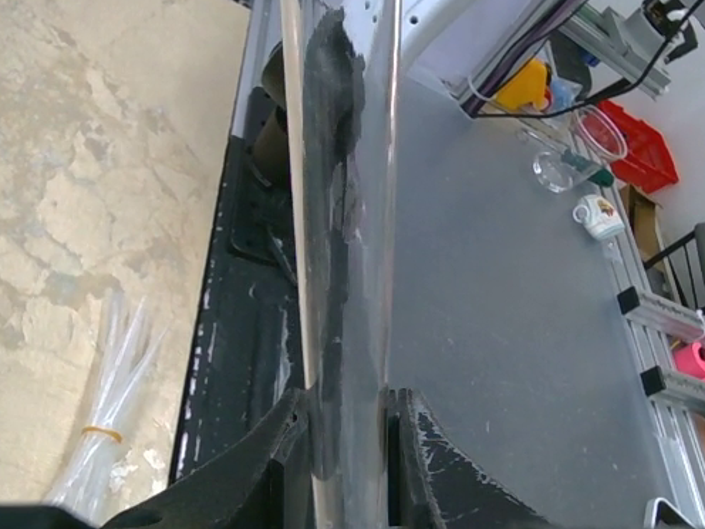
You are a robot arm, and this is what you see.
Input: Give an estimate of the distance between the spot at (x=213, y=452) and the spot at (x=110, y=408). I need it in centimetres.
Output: I get 6.9 cm.
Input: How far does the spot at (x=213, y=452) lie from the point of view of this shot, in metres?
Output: 0.387 m.
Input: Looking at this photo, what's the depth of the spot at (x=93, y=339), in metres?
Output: Maybe 0.393 m.
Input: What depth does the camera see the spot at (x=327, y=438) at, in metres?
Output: I'd estimate 0.118 m.
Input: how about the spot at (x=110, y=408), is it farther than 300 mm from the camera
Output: Yep.
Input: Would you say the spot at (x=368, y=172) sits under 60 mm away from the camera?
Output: Nope.
